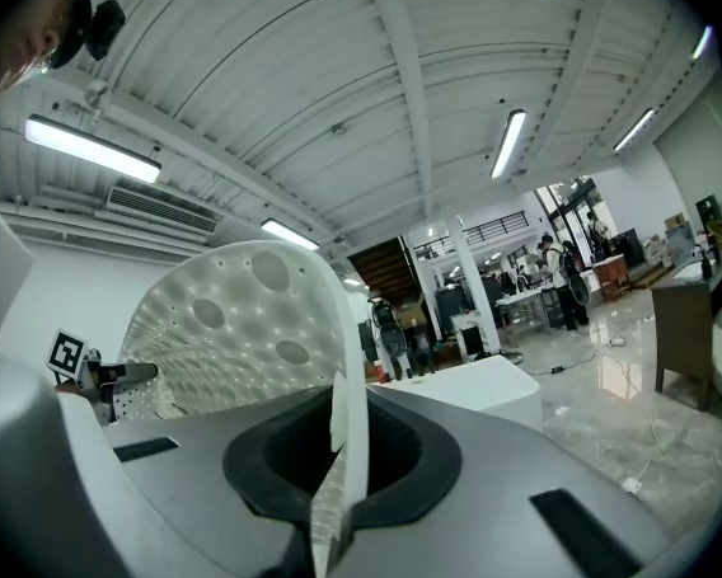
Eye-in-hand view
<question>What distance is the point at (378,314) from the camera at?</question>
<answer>102.2 inches</answer>
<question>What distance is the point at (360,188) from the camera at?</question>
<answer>95.2 inches</answer>
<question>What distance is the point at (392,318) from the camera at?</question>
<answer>100.7 inches</answer>
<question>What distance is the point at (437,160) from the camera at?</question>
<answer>85.5 inches</answer>
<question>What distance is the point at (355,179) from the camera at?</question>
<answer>87.0 inches</answer>
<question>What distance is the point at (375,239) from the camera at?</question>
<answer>147.7 inches</answer>
